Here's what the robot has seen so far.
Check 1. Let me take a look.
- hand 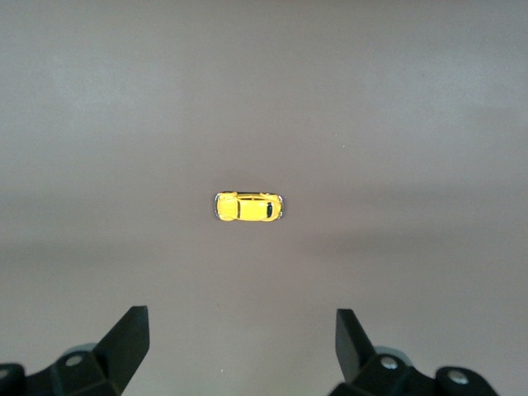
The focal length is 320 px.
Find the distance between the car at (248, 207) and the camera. approx. 510 mm
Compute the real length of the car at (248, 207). approx. 113 mm
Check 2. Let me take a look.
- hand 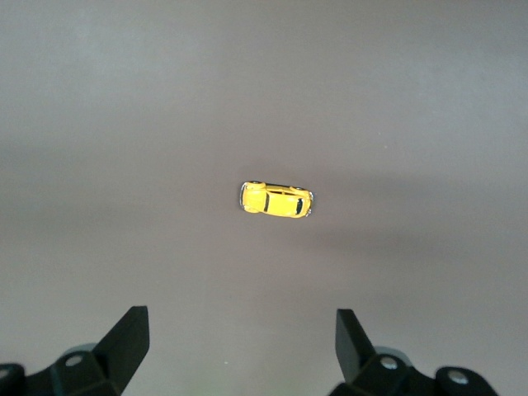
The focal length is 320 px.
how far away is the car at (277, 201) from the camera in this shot approx. 474 mm
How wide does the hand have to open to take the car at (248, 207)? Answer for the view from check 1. approx. 46 mm
